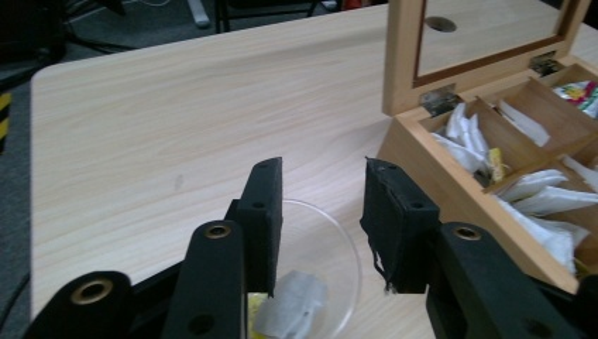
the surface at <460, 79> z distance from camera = 249 millimetres
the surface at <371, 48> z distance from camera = 428 millimetres
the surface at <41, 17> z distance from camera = 1313 millimetres
